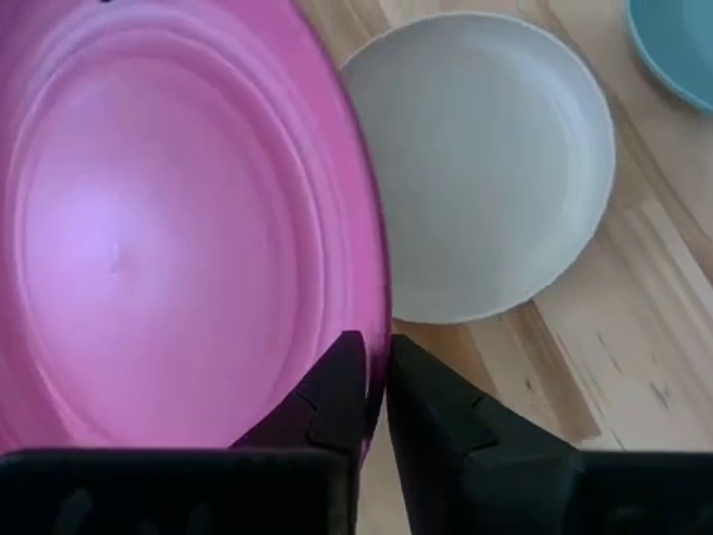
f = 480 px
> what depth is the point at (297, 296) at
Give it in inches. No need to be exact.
5 inches.
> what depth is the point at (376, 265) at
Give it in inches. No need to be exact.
4 inches.
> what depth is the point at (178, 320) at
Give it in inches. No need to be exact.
5 inches.
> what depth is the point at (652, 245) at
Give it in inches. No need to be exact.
11 inches.
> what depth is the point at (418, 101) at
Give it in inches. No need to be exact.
14 inches.
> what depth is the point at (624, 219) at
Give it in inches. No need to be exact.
12 inches.
